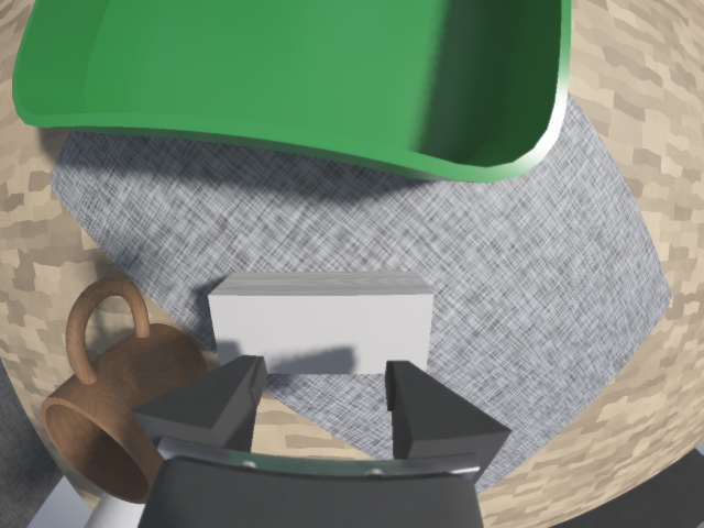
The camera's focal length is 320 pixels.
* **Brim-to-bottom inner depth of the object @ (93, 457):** 9.0 cm
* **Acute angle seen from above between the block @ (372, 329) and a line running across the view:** 0°
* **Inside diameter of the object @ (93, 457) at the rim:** 6.6 cm
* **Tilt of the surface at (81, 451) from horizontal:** 90°
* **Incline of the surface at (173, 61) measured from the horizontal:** 0°
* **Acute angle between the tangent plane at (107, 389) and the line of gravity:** 1°
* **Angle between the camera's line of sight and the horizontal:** 75°
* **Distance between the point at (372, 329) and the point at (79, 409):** 14.0 cm
